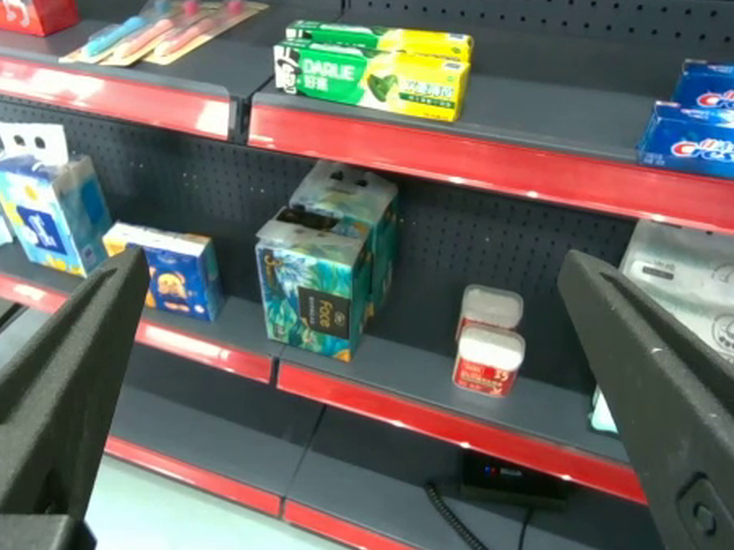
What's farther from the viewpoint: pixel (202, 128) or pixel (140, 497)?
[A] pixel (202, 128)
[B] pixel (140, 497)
[B] pixel (140, 497)

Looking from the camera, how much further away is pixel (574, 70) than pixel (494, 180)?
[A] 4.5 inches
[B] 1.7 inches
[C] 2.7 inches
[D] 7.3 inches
[A] 4.5 inches

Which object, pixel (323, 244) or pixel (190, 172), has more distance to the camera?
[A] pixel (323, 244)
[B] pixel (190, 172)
[B] pixel (190, 172)

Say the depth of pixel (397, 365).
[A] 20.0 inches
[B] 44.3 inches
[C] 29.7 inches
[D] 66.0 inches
[C] 29.7 inches

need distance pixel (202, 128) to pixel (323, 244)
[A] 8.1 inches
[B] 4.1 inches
[A] 8.1 inches

